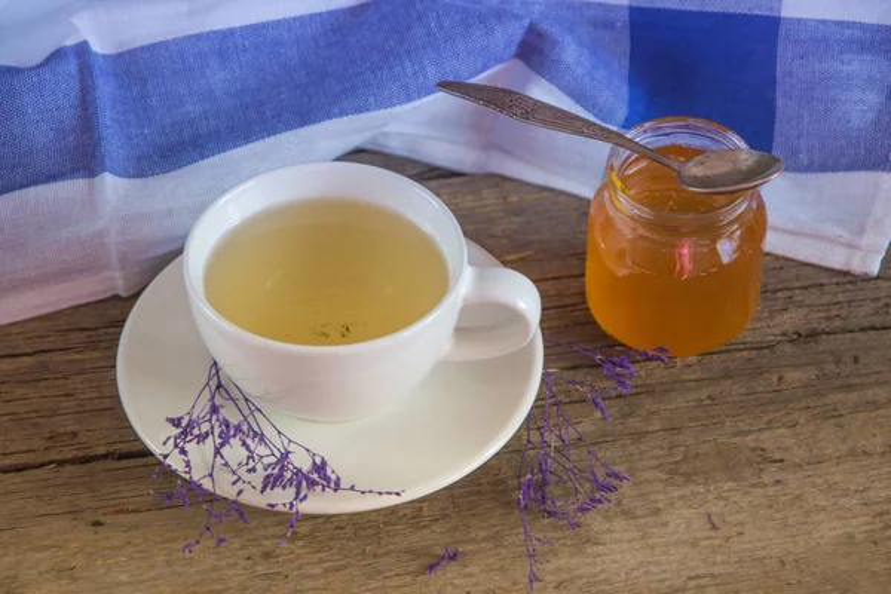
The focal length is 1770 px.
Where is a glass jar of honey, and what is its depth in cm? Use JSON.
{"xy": [671, 245], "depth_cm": 64.3}
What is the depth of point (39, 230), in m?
0.675
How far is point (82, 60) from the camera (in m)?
0.671
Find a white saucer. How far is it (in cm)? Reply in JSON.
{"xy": [355, 446], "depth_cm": 60.5}
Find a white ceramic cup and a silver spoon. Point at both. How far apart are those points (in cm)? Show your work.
White ceramic cup: pixel (371, 358), depth ≈ 57.4 cm
Silver spoon: pixel (689, 173), depth ≈ 63.2 cm
Gap across the image ≈ 12.8 cm
Depth gap = 63.2 − 57.4 = 5.8 cm
Total distance = √(gap across the image² + depth gap²) = √(12.8² + 5.8²) = 14.1 cm
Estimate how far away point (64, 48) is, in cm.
66.9
